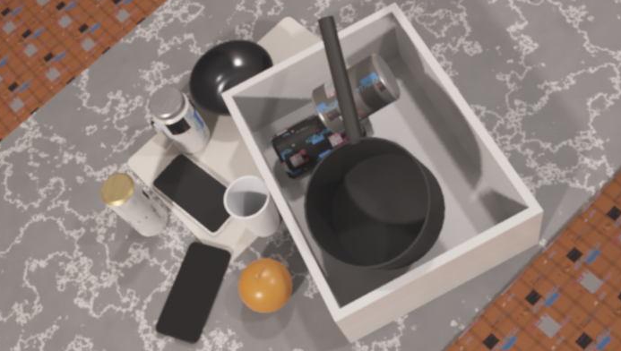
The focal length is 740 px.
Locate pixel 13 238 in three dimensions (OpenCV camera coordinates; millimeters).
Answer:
(-496, 106, 1242)

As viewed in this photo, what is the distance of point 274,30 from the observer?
1310 mm

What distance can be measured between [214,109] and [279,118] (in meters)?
0.11

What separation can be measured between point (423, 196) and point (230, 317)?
340 millimetres

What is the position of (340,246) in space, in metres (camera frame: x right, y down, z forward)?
(0.042, 0.099, 1.032)

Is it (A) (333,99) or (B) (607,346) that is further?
(B) (607,346)

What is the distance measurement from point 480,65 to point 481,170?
0.20 meters

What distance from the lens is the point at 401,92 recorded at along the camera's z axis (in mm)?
1197

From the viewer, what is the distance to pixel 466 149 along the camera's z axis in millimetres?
1115

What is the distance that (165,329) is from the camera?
3.617ft

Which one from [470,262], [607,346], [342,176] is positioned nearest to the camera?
[470,262]

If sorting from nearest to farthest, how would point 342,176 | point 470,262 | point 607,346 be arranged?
point 470,262 → point 342,176 → point 607,346

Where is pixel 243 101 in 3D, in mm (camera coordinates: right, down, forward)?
(-104, -114, 1145)

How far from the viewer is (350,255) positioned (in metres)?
1.03

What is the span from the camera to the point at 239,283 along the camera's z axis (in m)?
1.06

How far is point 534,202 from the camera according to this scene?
94.8 cm

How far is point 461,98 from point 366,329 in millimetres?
348

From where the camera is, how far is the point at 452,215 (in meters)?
1.09

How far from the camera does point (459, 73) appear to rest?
1.20 metres

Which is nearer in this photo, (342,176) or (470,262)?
(470,262)

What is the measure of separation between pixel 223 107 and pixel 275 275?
348mm

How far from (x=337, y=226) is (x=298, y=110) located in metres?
0.26

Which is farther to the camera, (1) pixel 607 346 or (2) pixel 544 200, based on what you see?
(1) pixel 607 346
